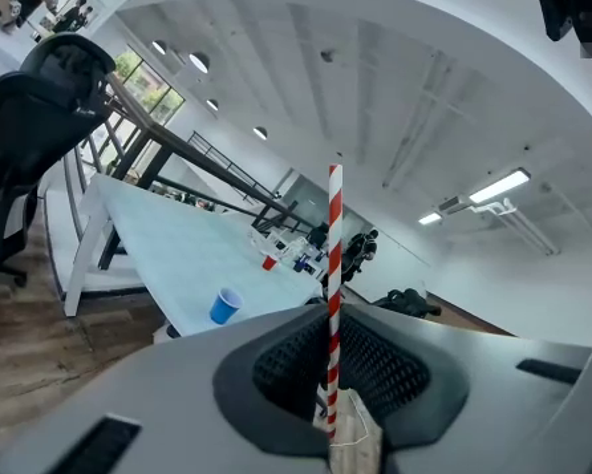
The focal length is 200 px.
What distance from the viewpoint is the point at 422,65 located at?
170.5 cm

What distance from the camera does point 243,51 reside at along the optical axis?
376.2 cm

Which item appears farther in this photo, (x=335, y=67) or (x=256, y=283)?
(x=335, y=67)

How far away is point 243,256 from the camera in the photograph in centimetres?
107.6

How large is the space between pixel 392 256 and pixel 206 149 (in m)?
7.35

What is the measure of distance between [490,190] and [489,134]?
0.84 metres

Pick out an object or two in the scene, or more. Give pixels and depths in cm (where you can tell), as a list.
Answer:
- blue cup (224, 306): 51.7 cm
- striped straw (335, 268)

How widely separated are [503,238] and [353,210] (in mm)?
4176

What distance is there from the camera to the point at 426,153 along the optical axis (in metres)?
3.23

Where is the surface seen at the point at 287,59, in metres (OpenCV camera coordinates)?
(-0.353, -3.777, 3.366)

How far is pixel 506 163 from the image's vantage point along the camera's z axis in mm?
1888

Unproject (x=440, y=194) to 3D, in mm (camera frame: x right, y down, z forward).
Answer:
(3549, -983, 4094)

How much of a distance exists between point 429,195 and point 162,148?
219.13 inches

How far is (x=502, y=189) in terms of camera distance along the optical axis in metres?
1.73

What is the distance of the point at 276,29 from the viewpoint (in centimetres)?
266.0

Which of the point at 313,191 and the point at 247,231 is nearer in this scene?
the point at 247,231

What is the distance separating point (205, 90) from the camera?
601.0 centimetres

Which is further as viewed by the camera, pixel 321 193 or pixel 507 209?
pixel 321 193
